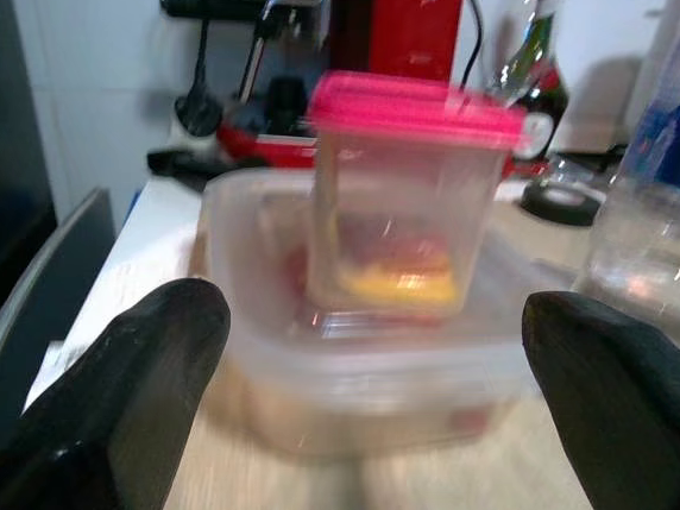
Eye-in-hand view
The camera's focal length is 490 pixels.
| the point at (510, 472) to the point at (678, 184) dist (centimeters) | 12.0 |
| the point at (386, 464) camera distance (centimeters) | 17.9 |
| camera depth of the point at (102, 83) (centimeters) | 54.5 |
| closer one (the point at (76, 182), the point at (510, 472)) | point at (510, 472) |
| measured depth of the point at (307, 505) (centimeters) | 16.3 |
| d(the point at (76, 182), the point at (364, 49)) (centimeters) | 39.3 |
